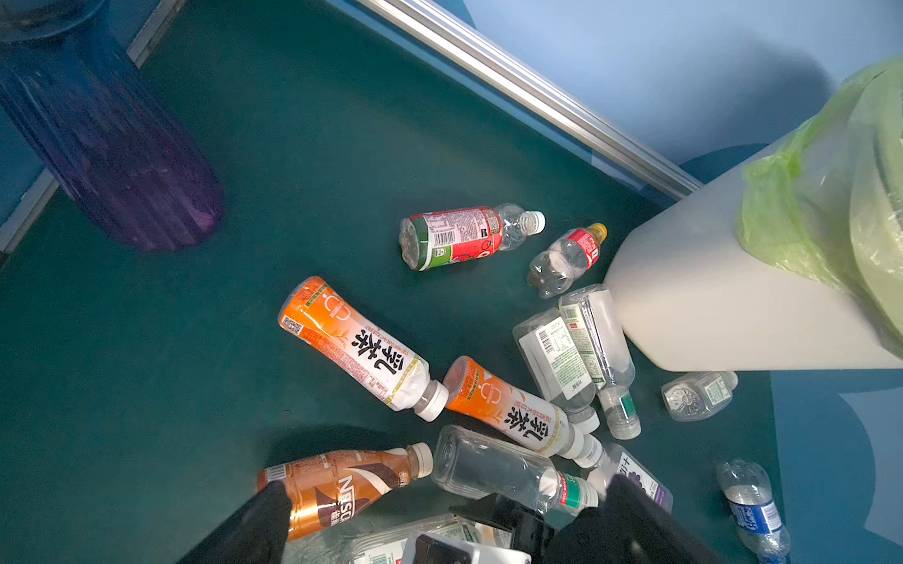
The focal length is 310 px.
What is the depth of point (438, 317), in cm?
40.3
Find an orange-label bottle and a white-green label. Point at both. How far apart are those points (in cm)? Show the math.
Orange-label bottle: pixel (334, 482), depth: about 27.6 cm
White-green label: pixel (575, 324), depth: about 42.8 cm
Offset across the image: about 29.9 cm
Depth offset = 42.8 - 27.6 = 15.2 cm
Total distance = sqrt(offset across the image^2 + depth offset^2) = sqrt(29.9^2 + 15.2^2) = 33.5 cm
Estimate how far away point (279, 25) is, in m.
0.405
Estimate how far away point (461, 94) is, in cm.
49.6
